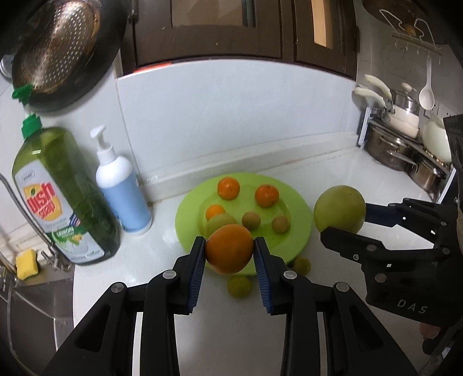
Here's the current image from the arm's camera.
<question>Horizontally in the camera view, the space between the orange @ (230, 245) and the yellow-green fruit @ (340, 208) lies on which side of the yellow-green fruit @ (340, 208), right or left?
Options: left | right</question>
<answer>left</answer>
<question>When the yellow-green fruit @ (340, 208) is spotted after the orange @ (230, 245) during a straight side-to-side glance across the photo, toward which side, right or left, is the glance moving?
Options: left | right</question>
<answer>right</answer>
